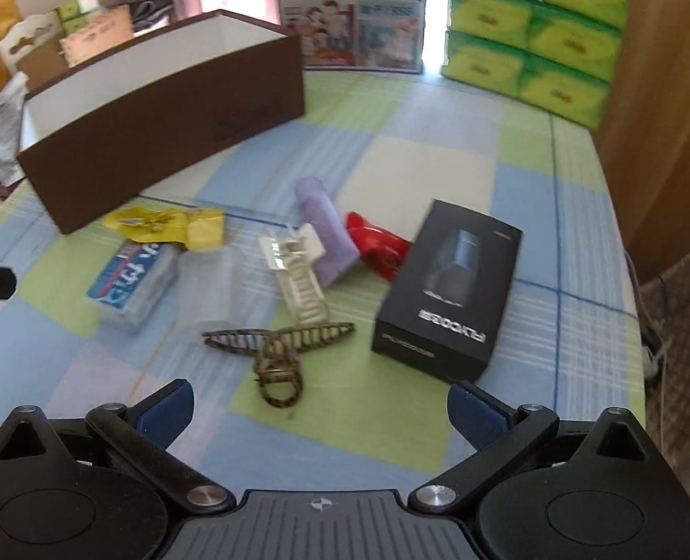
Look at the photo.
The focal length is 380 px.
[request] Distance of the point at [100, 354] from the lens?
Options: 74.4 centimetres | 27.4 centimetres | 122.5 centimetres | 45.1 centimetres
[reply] 27.4 centimetres
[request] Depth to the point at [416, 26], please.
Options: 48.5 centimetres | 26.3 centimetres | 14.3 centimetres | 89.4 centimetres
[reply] 48.5 centimetres
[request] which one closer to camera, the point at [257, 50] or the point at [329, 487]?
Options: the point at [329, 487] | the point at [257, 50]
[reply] the point at [329, 487]
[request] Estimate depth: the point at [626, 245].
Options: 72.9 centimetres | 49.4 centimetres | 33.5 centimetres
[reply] 72.9 centimetres
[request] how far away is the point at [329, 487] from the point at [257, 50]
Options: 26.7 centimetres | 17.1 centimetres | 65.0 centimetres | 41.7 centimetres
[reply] 41.7 centimetres
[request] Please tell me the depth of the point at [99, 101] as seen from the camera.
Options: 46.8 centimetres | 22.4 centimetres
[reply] 46.8 centimetres
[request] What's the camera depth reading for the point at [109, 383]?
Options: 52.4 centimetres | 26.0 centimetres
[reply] 26.0 centimetres
